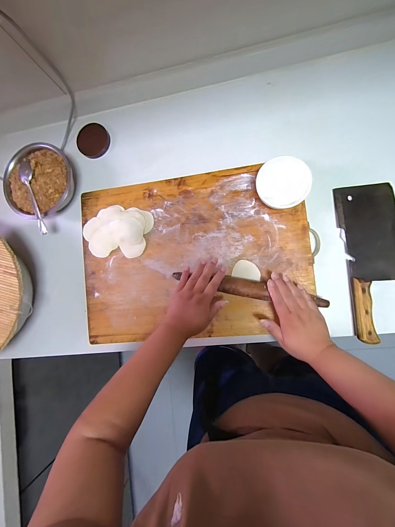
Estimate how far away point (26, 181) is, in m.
0.512
